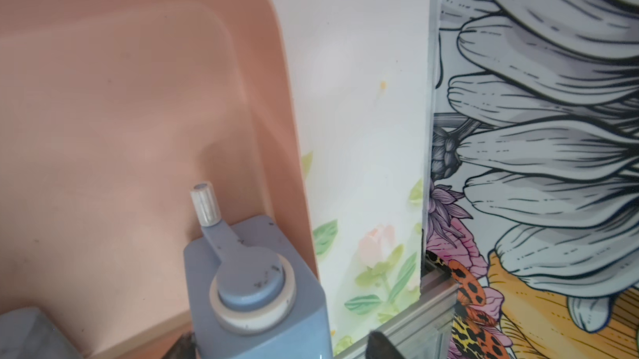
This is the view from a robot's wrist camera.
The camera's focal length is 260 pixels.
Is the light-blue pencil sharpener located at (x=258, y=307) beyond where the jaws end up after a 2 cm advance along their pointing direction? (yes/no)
No.
